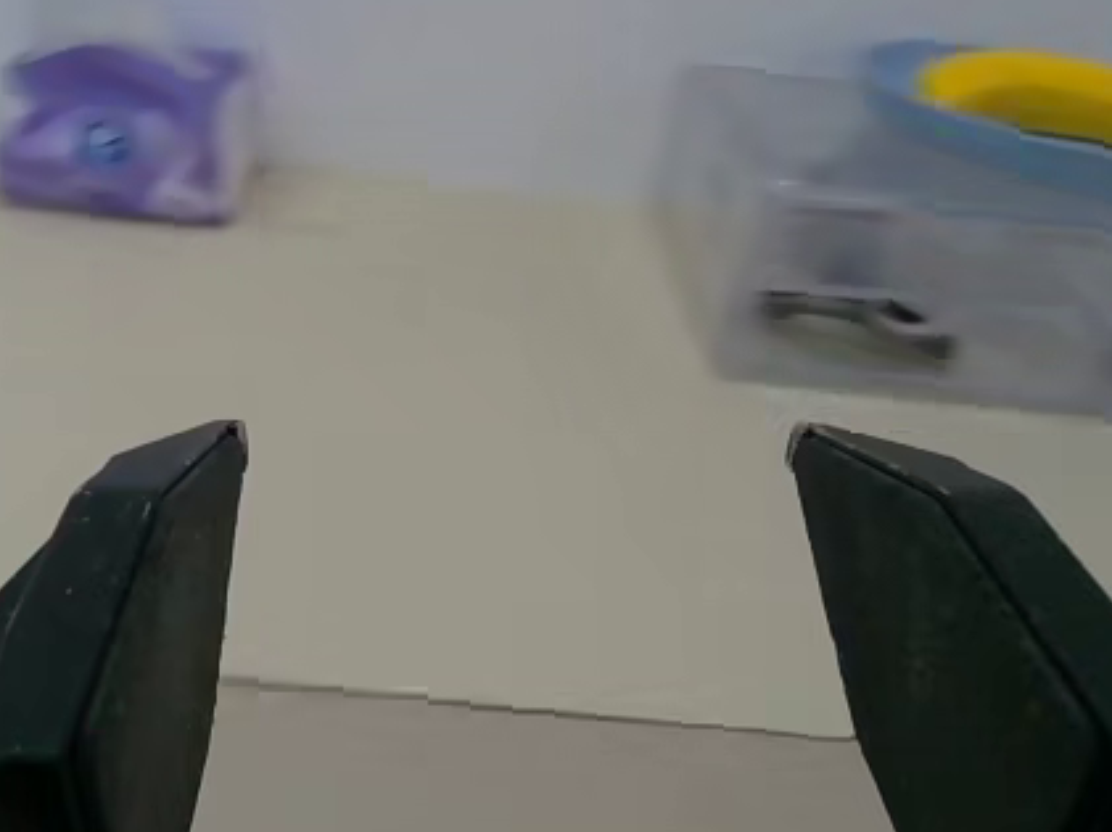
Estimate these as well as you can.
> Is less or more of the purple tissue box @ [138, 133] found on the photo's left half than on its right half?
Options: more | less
more
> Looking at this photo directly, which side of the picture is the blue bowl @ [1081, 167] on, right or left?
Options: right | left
right
